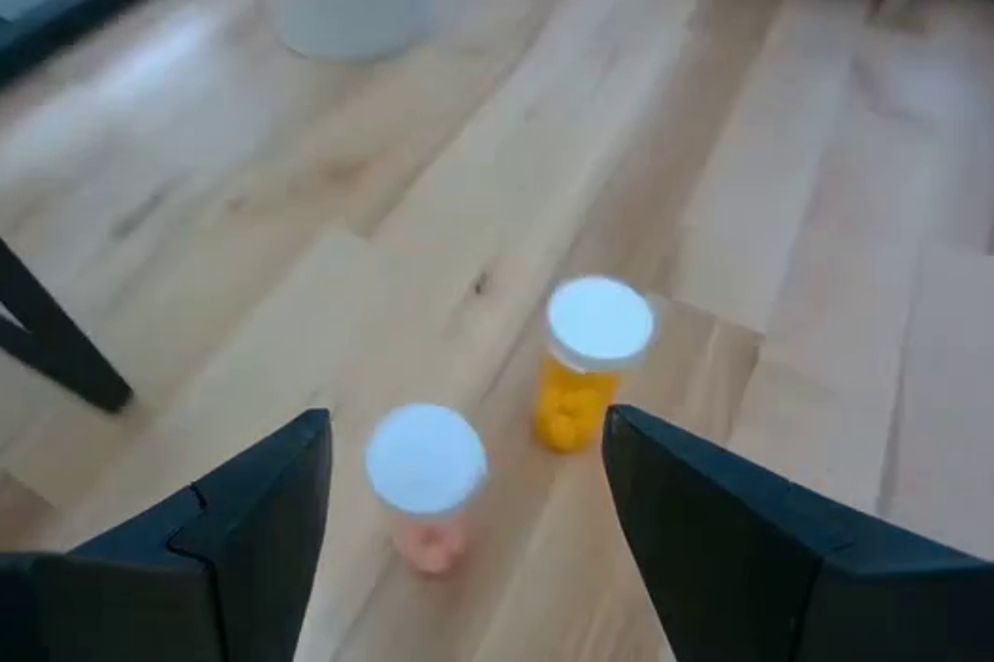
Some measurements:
<question>Approaching the pink bottle at pixel (428, 484) to sweep it over to the orange bottle at pixel (590, 358): come at it from the left or right, in camera terms?</question>
<answer>left</answer>
<question>After rotating the picture half a turn, is the orange bottle at pixel (590, 358) on the left or right of the pink bottle at pixel (428, 484)?</question>
<answer>left</answer>
